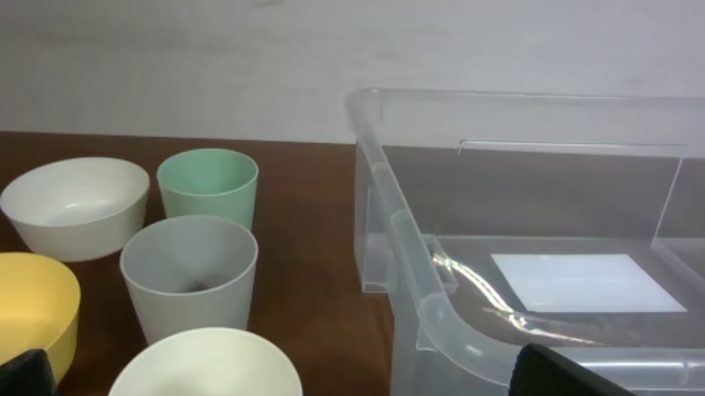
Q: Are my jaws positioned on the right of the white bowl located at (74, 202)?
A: Yes
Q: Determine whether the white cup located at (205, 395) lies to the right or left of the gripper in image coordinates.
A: Left
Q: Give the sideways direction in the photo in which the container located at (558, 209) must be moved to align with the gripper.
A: Left
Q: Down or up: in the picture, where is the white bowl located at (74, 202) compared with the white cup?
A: Up
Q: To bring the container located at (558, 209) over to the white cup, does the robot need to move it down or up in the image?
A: Down
